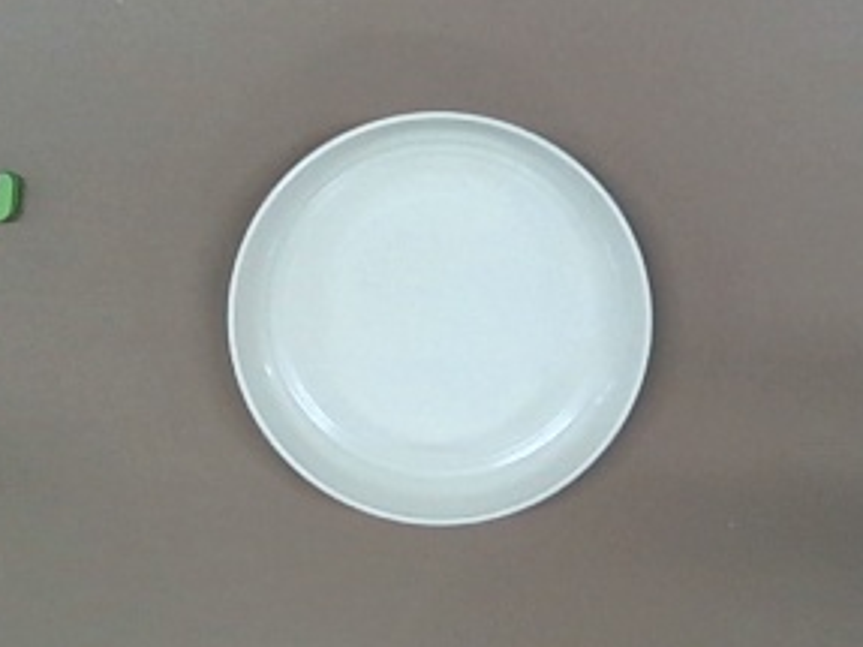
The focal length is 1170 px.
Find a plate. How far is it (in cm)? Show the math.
Location: (437, 302)
Opposite edges: (230, 317), (651, 317)
Apparent size = 651 - 230 = 421 px
True size: about 19.8 cm
Distance = focal length * true size / apparent size = 1170 * 19.8 / 421 = 55.0 cm
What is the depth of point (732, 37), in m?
0.548
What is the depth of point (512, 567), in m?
0.594
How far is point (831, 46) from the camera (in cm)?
54.9
